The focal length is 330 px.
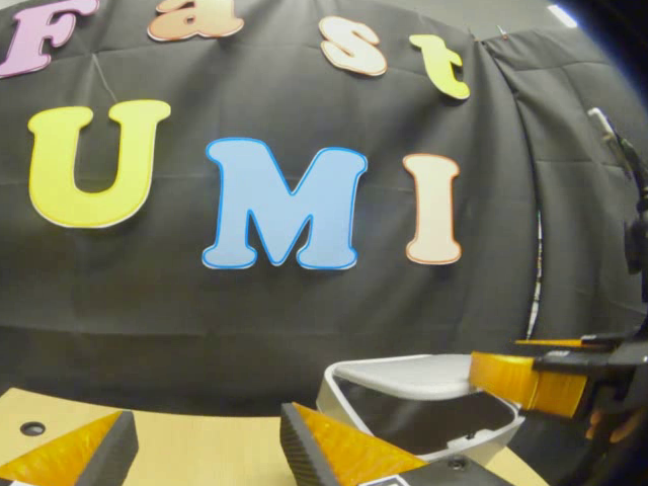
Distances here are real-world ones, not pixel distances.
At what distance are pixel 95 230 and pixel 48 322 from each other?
26.2 centimetres

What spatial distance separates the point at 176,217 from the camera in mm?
588

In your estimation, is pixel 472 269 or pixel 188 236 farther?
pixel 472 269

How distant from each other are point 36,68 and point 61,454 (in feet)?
2.991

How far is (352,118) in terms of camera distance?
28.90 inches

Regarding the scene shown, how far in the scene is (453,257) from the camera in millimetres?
816

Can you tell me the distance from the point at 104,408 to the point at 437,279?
0.906 meters

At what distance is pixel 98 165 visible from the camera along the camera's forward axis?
526 millimetres

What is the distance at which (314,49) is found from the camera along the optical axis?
710 millimetres

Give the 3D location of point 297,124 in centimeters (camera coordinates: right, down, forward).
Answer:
(-4.1, -29.8, 68.0)

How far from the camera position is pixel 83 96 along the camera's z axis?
19.89 inches

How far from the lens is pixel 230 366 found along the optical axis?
0.631m

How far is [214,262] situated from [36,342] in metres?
0.462

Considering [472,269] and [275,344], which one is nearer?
[275,344]

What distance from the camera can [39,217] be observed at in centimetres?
47.3

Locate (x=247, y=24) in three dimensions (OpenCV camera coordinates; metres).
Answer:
(-0.121, -0.636, 0.643)

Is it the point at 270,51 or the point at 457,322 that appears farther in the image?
the point at 457,322
